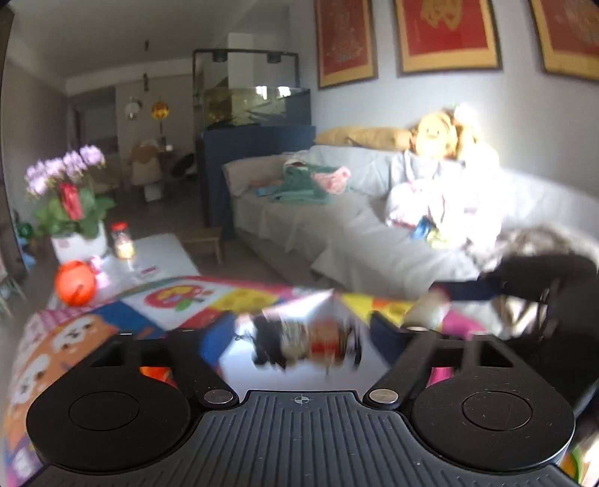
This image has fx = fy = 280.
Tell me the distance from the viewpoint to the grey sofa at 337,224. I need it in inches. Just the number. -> 45.6
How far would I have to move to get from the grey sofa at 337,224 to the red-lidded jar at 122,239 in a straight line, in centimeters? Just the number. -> 90.8
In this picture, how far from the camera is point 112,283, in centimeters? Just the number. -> 82.1
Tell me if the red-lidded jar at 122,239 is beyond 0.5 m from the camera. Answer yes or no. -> yes
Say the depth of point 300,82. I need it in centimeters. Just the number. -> 235.7
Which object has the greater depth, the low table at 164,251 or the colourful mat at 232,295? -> low table
